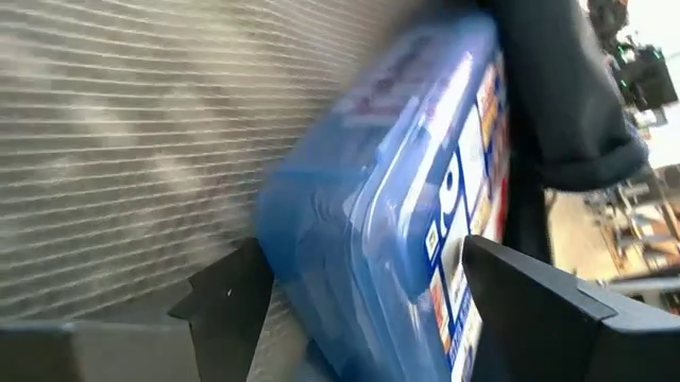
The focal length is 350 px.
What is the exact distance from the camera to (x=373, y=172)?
8.8 centimetres

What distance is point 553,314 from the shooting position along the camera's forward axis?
0.068 metres

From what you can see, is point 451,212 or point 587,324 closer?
point 587,324

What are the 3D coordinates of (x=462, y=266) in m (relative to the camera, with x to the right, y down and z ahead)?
(0.039, 0.023, 0.108)

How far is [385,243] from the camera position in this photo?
3.30 inches

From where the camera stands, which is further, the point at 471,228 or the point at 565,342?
the point at 471,228

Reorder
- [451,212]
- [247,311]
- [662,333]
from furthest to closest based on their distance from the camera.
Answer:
[451,212] > [247,311] > [662,333]

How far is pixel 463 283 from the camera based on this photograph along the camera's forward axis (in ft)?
0.387

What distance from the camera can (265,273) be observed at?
0.302 ft

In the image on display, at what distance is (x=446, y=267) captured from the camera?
104mm

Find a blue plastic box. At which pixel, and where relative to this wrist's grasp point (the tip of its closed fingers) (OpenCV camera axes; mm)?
(414, 202), offset (10, -16, -17)

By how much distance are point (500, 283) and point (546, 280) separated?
14 mm

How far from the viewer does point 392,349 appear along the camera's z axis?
0.092 m

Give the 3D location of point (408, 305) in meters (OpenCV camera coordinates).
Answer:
(0.018, 0.029, 0.089)

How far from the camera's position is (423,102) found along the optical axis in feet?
0.372

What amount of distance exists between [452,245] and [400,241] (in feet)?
0.104

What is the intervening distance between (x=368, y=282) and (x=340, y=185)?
0.082 feet

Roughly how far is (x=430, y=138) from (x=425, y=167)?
0.038 ft
